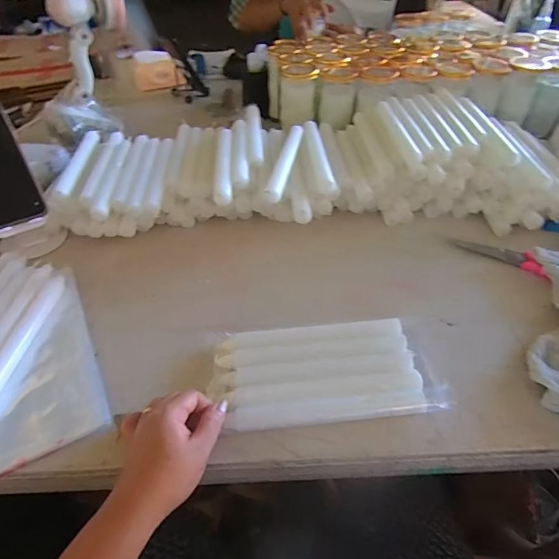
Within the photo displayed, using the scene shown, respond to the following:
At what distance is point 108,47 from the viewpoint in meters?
1.14

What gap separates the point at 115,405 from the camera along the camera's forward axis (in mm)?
399

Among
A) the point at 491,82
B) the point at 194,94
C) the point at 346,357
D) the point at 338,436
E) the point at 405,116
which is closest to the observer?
the point at 338,436

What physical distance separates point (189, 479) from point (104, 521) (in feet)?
0.21

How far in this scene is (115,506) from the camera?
0.29 m

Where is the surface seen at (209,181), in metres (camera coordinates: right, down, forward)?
(-0.104, -0.146, 0.577)

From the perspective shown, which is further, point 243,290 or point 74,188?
point 74,188

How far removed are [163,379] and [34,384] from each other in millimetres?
137

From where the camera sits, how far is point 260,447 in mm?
368

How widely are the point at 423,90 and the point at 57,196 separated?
2.166 feet

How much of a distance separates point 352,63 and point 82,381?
743 millimetres

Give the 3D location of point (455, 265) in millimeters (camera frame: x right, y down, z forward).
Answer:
(253, -20, 558)

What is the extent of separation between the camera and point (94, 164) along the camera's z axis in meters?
0.62

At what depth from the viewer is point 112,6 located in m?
0.74

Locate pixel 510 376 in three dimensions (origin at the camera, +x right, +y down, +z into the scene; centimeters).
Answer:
(24.3, 10.2, 40.8)

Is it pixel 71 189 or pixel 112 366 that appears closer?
pixel 112 366

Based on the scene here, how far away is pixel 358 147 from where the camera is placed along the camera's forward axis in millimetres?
624

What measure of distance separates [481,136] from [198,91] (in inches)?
29.91

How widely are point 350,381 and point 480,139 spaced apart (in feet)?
1.37

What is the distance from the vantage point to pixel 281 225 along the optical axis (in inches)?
24.09

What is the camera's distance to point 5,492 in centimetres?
36.5

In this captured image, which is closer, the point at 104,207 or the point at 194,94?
the point at 104,207

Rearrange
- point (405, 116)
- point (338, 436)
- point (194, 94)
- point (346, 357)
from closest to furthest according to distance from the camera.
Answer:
1. point (338, 436)
2. point (346, 357)
3. point (405, 116)
4. point (194, 94)
